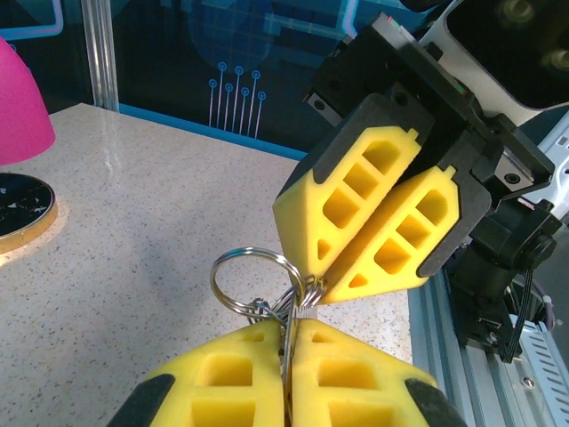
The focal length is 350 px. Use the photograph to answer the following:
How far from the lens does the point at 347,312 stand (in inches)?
15.58

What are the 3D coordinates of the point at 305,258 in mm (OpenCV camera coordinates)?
(7, 15, 114)

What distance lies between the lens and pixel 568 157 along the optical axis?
338 mm

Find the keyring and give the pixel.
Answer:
[261, 309]

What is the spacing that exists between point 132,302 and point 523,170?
1.162 feet

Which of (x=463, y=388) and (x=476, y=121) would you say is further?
(x=463, y=388)

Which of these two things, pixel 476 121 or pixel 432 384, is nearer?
pixel 432 384

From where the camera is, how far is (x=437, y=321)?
41.1cm

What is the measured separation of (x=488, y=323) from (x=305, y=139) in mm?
489

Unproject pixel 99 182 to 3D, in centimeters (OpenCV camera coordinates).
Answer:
(-28.1, -4.6, 52.1)

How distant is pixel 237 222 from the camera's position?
1.643 feet

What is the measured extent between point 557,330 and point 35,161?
30.69 inches

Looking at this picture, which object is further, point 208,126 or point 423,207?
point 208,126

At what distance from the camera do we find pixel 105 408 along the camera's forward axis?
0.273 meters

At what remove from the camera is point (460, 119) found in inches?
4.90

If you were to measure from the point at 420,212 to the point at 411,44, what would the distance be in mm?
61

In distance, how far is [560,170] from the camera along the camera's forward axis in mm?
347

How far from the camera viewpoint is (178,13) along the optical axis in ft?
2.233
